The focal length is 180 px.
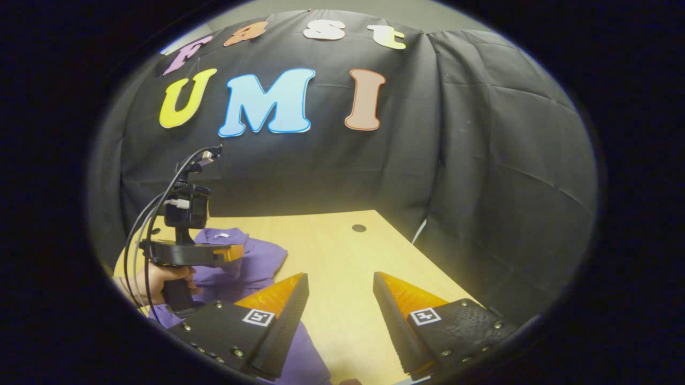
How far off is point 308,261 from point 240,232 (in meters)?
0.251

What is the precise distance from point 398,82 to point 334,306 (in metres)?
0.934

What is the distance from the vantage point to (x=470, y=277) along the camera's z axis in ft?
1.665

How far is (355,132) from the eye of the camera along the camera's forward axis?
63.4 cm

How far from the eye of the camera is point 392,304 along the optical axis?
0.087 metres

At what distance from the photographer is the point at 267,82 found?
0.461 meters

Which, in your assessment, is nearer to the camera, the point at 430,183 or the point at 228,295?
the point at 228,295

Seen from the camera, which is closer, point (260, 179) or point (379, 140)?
point (260, 179)

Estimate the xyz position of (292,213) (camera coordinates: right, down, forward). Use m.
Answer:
(-0.213, 0.076, 0.691)

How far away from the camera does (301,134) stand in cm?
57.4

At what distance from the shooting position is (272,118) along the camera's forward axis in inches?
20.43

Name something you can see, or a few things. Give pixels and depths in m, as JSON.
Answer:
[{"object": "garment", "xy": [257, 259], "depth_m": 0.383}]

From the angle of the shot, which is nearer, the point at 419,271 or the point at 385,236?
the point at 419,271

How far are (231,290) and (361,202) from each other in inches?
25.30

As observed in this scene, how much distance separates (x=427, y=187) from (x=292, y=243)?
0.616 m

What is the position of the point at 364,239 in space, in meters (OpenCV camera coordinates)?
(0.070, 0.163, 0.556)

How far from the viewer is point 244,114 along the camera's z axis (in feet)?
1.587

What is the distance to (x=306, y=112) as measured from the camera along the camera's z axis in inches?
21.37
